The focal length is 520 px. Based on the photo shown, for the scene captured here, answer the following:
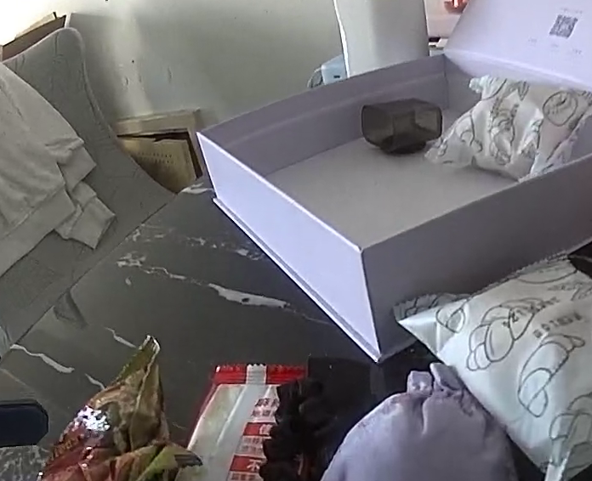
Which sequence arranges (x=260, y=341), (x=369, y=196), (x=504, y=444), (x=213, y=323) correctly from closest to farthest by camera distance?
(x=504, y=444) < (x=260, y=341) < (x=213, y=323) < (x=369, y=196)

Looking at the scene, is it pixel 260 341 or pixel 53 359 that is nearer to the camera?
pixel 260 341

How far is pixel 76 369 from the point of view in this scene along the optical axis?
0.286 m

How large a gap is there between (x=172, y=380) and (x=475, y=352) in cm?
15.3

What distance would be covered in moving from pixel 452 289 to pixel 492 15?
0.291 meters

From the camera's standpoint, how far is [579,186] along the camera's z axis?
9.31 inches

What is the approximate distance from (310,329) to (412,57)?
0.311m

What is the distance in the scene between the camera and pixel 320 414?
183mm

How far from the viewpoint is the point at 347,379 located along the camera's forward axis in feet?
0.662

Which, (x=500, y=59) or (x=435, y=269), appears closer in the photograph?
(x=435, y=269)

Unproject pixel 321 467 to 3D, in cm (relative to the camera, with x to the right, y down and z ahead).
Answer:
(0.7, 7.7, 16.6)

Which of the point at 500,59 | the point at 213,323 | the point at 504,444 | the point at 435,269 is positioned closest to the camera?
the point at 504,444

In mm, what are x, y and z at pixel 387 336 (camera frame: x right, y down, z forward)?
(40, 42, 221)

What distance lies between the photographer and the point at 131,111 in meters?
1.158

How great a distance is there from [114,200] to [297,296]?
0.814m

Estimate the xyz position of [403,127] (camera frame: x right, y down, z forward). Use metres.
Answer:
(0.075, -0.086, 0.379)

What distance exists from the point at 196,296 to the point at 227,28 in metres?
0.702

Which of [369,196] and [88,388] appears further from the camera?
[369,196]

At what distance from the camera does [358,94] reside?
419 mm

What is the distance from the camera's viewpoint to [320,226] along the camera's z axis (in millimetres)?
221

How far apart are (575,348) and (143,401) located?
0.157 metres

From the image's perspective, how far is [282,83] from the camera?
0.869 meters

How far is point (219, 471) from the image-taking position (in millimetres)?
186
